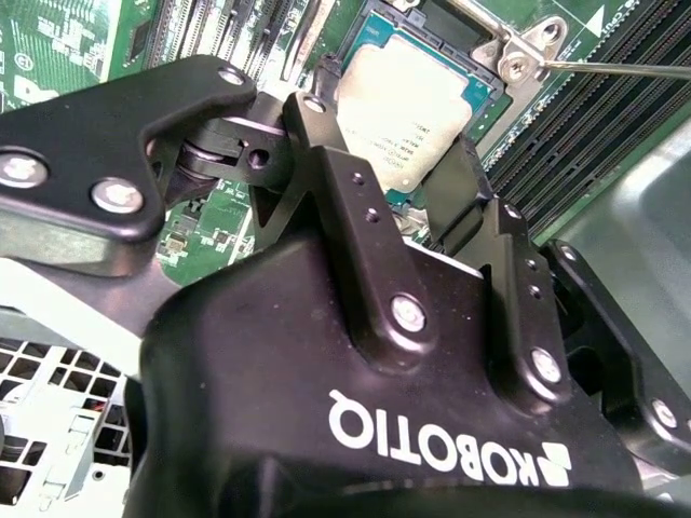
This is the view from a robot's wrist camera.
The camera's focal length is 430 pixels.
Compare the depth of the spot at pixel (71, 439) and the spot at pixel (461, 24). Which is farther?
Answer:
The spot at pixel (71, 439)
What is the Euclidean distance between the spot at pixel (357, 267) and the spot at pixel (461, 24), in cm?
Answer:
Approximately 9.8 cm
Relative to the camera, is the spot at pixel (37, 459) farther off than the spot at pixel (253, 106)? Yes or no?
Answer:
Yes
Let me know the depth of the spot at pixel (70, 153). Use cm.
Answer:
Approximately 6.0 cm
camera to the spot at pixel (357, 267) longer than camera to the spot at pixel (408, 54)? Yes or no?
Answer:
No
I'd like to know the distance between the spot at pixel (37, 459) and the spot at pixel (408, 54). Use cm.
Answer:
Approximately 23.9 cm
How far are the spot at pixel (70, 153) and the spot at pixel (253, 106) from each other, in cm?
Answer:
Approximately 5.0 cm
